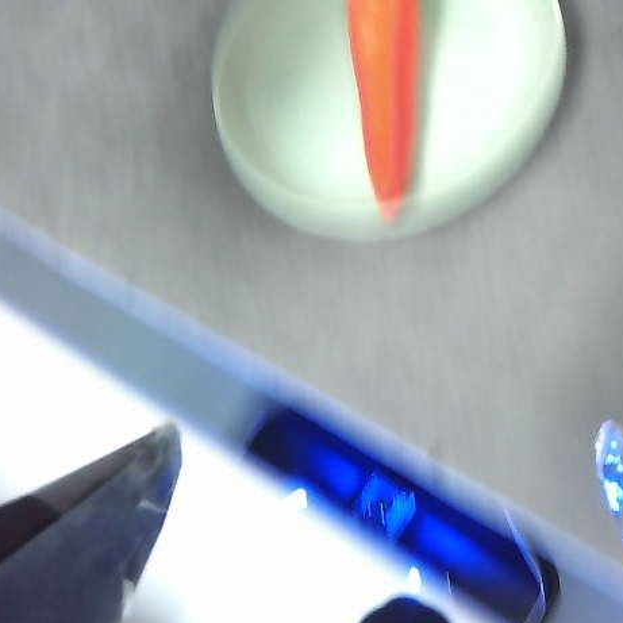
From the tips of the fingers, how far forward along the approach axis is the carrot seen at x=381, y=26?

10 in or so.

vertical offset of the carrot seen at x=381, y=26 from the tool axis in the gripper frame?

Move the gripper 4 in up.

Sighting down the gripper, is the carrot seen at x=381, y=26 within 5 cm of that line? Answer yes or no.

no

